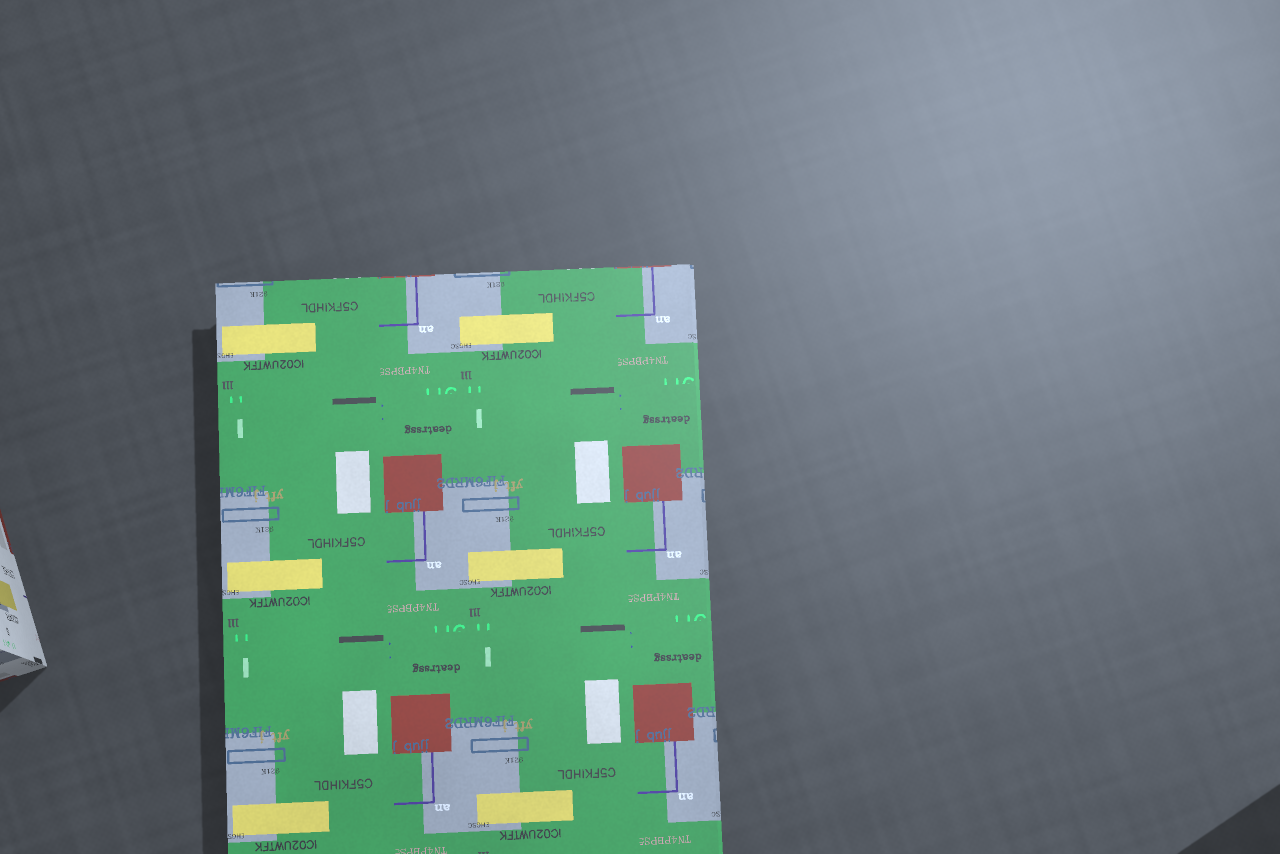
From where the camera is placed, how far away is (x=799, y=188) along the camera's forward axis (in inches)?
28.36

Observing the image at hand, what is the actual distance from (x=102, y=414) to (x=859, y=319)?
0.645 feet

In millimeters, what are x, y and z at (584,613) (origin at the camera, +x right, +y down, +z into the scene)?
(-14, 46, 679)

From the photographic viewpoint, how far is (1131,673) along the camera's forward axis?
0.70 metres

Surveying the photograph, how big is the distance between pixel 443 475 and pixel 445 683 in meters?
0.05

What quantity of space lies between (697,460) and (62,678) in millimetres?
170

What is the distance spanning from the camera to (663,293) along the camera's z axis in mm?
692

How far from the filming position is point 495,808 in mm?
671

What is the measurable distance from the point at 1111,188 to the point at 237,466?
23.8 cm

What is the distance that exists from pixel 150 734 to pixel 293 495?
72mm

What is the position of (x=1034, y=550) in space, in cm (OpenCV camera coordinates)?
(10.1, 3.2, 70.6)

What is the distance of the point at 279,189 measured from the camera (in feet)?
2.35

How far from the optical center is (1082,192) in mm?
722

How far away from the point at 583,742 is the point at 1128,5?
243 mm

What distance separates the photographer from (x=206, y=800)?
69.3cm

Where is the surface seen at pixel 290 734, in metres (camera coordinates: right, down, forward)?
(-0.085, 0.075, 0.673)

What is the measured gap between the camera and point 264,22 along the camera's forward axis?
0.72 m

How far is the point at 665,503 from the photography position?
0.68 meters
